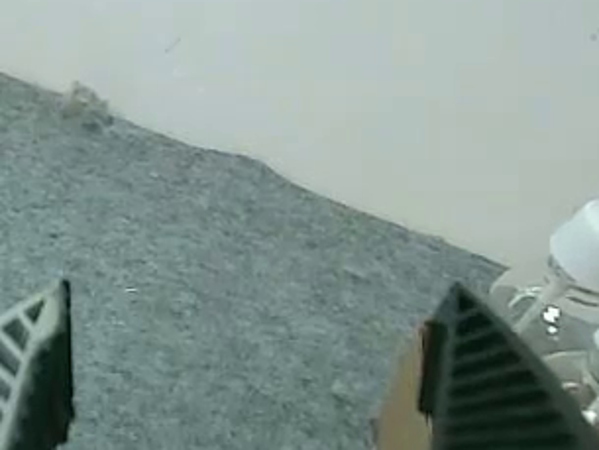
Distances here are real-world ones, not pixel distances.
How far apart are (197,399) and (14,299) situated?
85 millimetres

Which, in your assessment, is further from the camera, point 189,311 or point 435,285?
point 435,285

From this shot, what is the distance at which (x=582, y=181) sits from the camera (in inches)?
18.69

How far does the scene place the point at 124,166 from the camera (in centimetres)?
46.4

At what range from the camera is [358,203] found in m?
0.51

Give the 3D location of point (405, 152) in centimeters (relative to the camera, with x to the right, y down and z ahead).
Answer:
(5.6, -3.9, 48.6)

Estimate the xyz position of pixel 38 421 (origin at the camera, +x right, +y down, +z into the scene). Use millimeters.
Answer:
(-30, 23, 102)

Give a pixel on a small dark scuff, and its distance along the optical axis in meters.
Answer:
(79, 103), 0.485 meters

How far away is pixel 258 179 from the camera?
49.0 centimetres

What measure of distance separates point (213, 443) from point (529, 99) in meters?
0.24

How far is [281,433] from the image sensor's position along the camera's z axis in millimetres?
336

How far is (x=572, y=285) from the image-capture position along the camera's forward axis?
280 millimetres

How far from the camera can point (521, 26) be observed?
44.5 centimetres

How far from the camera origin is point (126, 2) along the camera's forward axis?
0.48 meters

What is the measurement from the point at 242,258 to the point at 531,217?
16.2cm

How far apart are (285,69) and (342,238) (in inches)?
3.77

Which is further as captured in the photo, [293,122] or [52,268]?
[293,122]

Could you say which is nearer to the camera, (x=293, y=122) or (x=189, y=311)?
(x=189, y=311)
